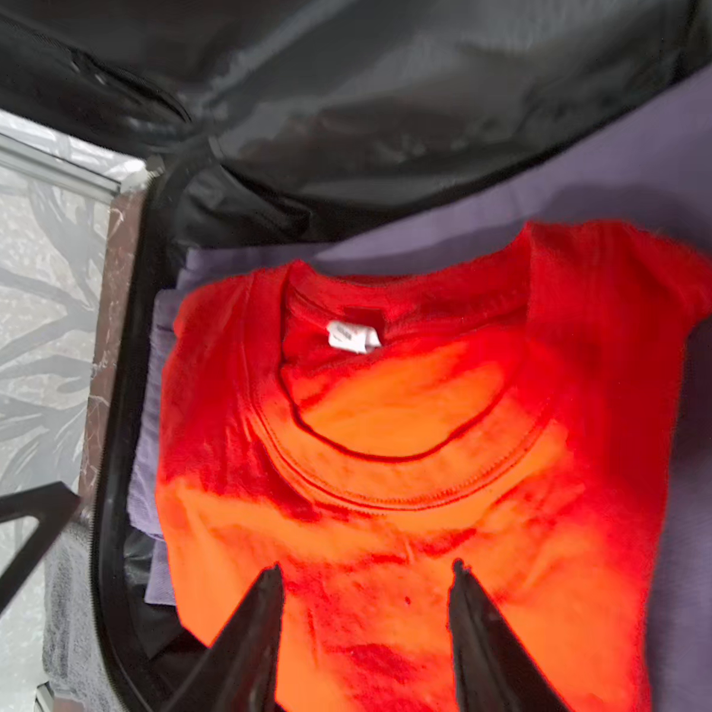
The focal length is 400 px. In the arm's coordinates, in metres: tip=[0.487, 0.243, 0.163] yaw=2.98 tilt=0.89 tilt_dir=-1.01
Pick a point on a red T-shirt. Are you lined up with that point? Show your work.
Red T-shirt: pixel (420, 524)
Spot straight below the gripper: (481, 525)
Error right in the picture ≈ -0.027 m
Error up in the picture ≈ -0.003 m
Picture right, in the arm's axes = (cos(yaw), sin(yaw)) = (cos(2.98), sin(2.98)) = (-0.987, 0.161)
Picture up, in the arm's axes = (-sin(yaw), cos(yaw)) = (-0.161, -0.987)
Move = error right × picture right + error up × picture up = -0.027 × (-0.987, 0.161) + (-0.003) × (-0.161, -0.987) = (0.027, -0.001) m
New position = tip + move = (0.487, 0.243) + (0.027, -0.001) = (0.514, 0.242) m
Length of the move = √(0.027² + (-0.001)²) = 0.027 m
Lined up (within 0.02 m)? 0.027 ≥ 0.02, so no
